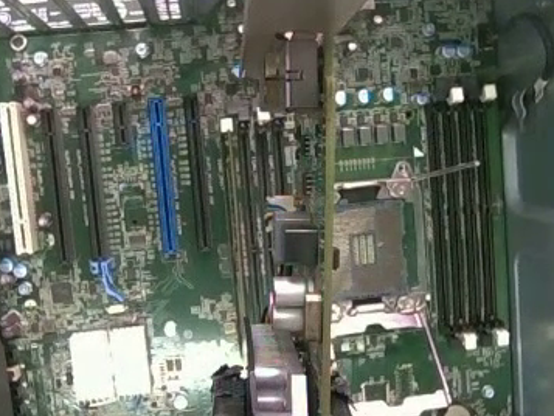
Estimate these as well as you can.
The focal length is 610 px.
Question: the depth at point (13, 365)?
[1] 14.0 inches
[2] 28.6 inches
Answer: 1

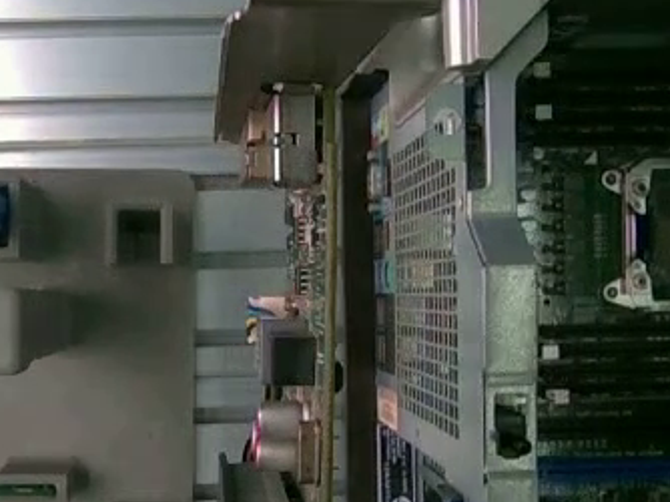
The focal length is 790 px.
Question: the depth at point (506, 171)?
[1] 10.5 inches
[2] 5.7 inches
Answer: 1

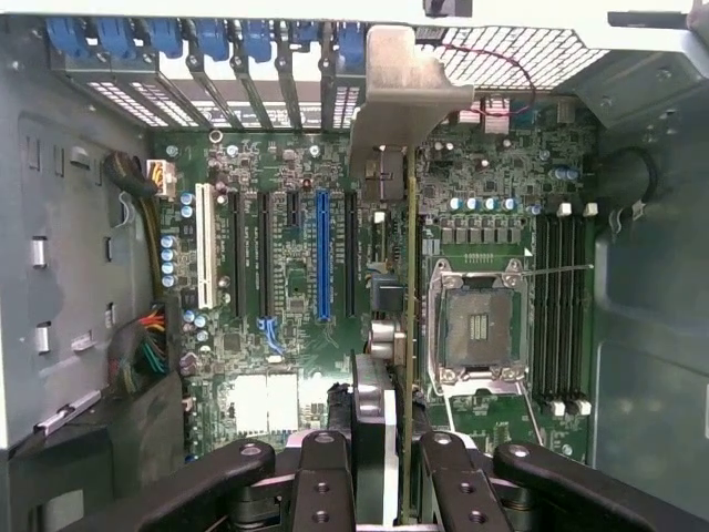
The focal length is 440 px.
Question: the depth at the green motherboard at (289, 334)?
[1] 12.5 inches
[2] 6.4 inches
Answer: 1

